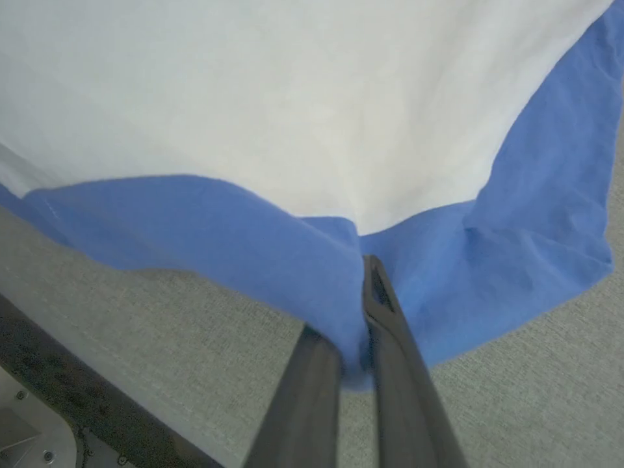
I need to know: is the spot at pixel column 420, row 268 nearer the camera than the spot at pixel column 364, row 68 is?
Yes.

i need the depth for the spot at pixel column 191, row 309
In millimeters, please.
Approx. 155 millimetres.

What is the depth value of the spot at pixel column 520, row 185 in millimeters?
Approx. 152 millimetres.

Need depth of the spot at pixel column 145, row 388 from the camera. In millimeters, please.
Approx. 150 millimetres.

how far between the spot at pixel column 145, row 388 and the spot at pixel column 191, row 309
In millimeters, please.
Approx. 40 millimetres.

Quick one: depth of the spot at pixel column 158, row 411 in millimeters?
Approx. 149 millimetres.

